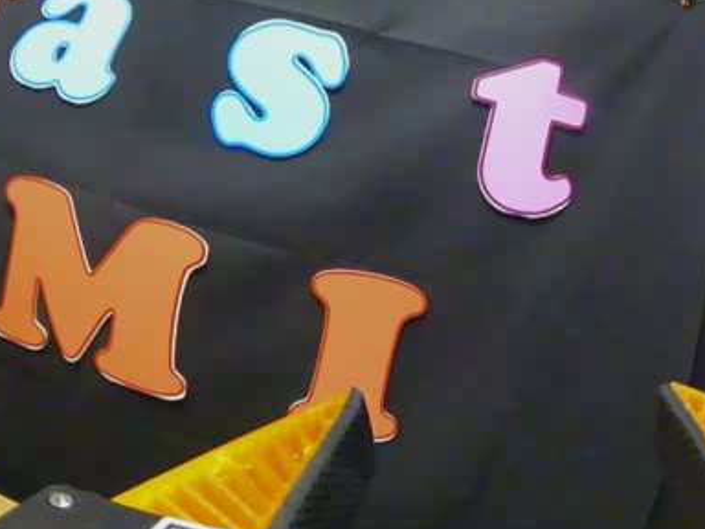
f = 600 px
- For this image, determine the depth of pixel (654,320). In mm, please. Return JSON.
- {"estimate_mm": 825}
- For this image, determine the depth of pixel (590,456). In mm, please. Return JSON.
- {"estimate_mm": 819}
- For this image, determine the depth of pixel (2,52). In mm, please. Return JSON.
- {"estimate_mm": 834}
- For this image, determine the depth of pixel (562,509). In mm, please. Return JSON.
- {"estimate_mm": 819}
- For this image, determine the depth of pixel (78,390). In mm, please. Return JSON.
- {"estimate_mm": 784}
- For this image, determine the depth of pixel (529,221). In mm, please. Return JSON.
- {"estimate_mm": 825}
